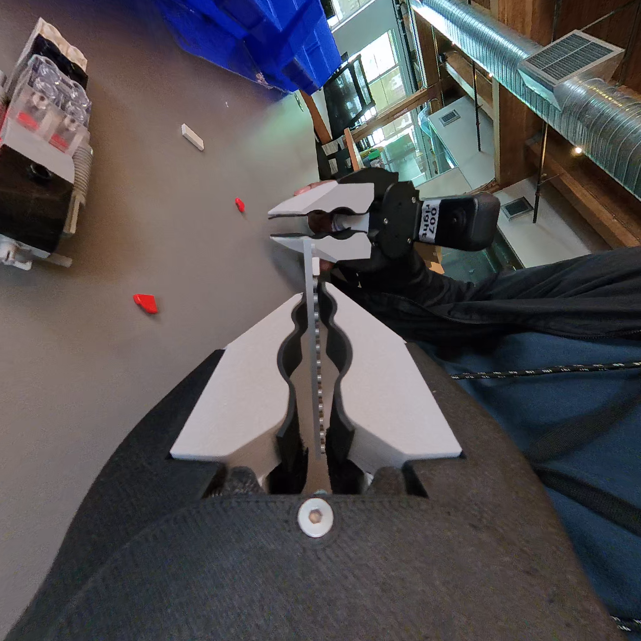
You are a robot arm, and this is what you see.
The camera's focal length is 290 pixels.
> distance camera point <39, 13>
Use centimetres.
12.3 centimetres
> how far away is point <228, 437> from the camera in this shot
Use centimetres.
6.7 centimetres
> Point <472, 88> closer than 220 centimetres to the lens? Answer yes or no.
no
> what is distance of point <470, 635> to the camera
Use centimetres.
3.9 centimetres
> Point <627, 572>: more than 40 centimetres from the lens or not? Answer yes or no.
no
